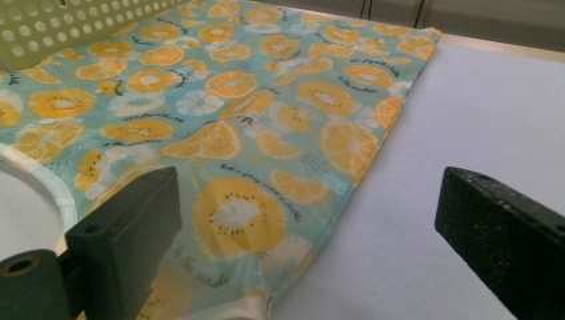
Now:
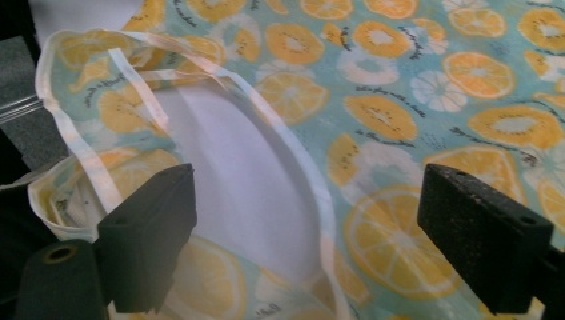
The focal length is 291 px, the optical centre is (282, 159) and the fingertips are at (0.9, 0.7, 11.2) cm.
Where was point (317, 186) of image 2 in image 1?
[63, 198]
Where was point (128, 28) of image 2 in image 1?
out of view
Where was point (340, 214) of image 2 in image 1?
[82, 210]
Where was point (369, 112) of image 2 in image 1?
[127, 131]
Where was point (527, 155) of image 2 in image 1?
[242, 117]
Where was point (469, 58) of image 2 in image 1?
[225, 76]
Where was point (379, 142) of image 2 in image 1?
[123, 146]
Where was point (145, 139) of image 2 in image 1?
out of view
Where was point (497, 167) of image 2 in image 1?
[215, 130]
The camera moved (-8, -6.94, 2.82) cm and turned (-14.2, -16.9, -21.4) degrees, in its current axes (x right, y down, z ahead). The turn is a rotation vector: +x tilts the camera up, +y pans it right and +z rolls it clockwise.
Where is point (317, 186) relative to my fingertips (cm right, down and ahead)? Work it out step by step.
Match in image 1: (63, 198)
Lens distortion: small
Corrected for the turn = (63, 198) rotated by (14.2, 16.9, 21.4) degrees = (184, 68)
Parallax in x = 184 − 317 = -133 px
Pixels from centre = 184 − 282 = -98 px
Depth = (focal length × move right − pixels from centre × move ahead) / parallax = (291 × (-8) − (-98) × 2.82) / (-133) = (-2328 − (-276.36)) / (-133) = -2051.64 / (-133) = 15.4 cm
Right of the camera = (x − centre x) × depth / focal length = (317 − 282) × 15.4 / 291 = 1.9 cm
Down from the camera = (y − centre y) × depth / focal length = (186 − 159) × 15.4 / 291 = 1.4 cm
Offset = (right, down, depth) − fingertips = (1.9, 1.4, 15.4) − (0.9, 0.7, 11.2) = (1.0, 0.7, 4.2) cm
Between the fingers? no
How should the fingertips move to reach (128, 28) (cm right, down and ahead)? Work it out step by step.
Match in image 1: out of view, so can't triangulate
Depth by eye ≈ 21.9 cm
Right of the camera ≈ -11.7 cm
Down from the camera ≈ -10.0 cm
Offset = (right, down, depth) − fingertips = (-11.7, -10.0, 21.9) − (0.9, 0.7, 11.2) = (-12.6, -10.7, 10.7) cm
Between the fingers? no
